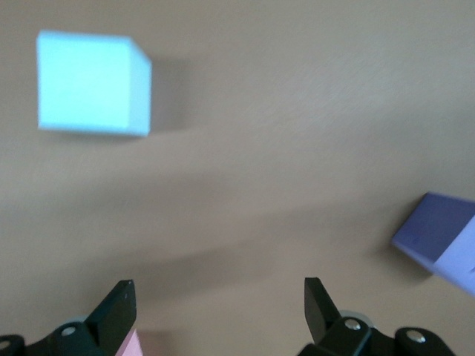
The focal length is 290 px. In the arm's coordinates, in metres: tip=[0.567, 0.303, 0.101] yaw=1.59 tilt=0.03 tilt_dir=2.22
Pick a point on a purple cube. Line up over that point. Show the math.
Purple cube: at (441, 241)
Where the gripper would land: (223, 232)
Gap right in the image ≈ 0.174 m
Gap up in the image ≈ 0.002 m
Image right, in the arm's axes = (cos(yaw), sin(yaw)) = (cos(1.59), sin(1.59)) = (-0.019, 1.000)
Image up, in the arm's axes = (-sin(yaw), cos(yaw)) = (-1.000, -0.019)
Move = gap right × image right + gap up × image up = 0.174 × (-0.019, 1.000) + 0.002 × (-1.000, -0.019) = (-0.005, 0.174) m
Goal = tip + move = (0.567, 0.303) + (-0.005, 0.174) = (0.562, 0.477) m
Length of the move = √((-0.005)² + 0.174²) = 0.174 m
Lined up before moving (within 0.02 m)? 0.174 ≥ 0.02, so no
